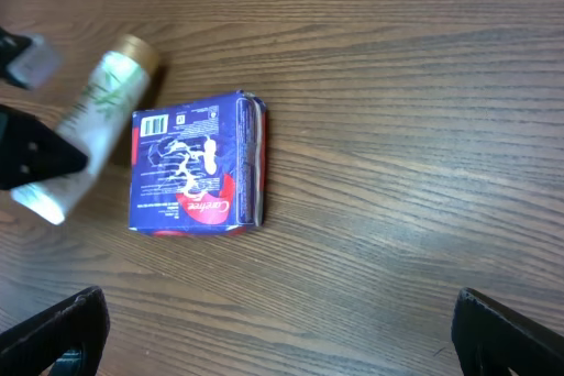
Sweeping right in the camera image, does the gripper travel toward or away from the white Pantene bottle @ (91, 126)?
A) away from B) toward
A) away from
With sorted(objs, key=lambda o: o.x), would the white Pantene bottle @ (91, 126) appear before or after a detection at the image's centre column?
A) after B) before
B) before
